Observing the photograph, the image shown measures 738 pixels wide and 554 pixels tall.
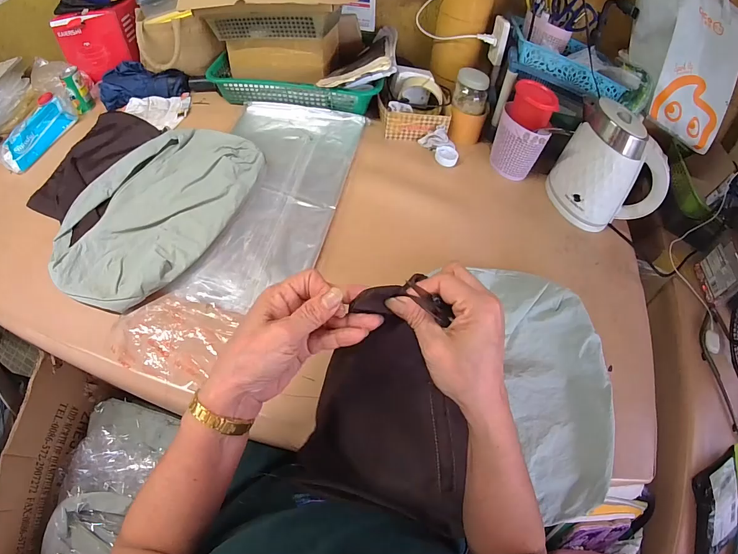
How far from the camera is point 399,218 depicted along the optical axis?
0.57m

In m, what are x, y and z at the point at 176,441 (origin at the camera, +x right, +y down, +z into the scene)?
(-0.148, 0.132, 0.256)

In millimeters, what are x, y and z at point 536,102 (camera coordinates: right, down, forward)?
(295, -287, 550)

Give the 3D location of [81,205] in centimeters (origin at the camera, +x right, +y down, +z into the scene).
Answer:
(-48.5, -13.4, 51.2)

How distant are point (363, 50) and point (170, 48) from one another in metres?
0.40

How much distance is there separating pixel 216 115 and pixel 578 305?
713mm

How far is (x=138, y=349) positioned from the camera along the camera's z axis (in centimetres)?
41.8

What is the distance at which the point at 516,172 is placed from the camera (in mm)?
649

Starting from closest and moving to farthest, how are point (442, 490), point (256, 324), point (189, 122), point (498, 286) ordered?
point (256, 324)
point (442, 490)
point (498, 286)
point (189, 122)

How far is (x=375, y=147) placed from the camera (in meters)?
0.65

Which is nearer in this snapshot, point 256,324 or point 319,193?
point 256,324

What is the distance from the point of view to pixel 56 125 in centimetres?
60.5

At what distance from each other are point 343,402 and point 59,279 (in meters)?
0.45

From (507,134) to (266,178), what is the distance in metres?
0.42

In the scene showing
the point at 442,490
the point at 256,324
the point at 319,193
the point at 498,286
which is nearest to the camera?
the point at 256,324

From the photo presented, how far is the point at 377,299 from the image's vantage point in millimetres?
299

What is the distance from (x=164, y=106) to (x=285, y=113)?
27.4 cm

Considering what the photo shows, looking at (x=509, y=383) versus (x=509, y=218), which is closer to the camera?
(x=509, y=383)

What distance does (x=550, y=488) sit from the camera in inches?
16.07

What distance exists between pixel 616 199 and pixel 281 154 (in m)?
0.60

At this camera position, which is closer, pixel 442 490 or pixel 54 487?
pixel 442 490

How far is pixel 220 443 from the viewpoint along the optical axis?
265mm

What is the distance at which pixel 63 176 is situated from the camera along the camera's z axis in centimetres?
55.3
